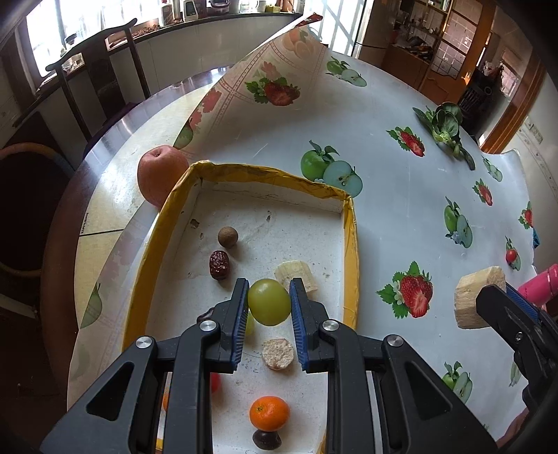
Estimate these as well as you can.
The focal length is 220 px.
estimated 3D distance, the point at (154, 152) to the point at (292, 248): 197 mm
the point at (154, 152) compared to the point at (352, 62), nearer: the point at (154, 152)
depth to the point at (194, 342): 69 mm
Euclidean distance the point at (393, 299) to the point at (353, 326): 90 mm
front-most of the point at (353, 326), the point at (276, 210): the point at (353, 326)
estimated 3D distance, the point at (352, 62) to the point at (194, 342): 540 mm
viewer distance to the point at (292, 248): 233 mm
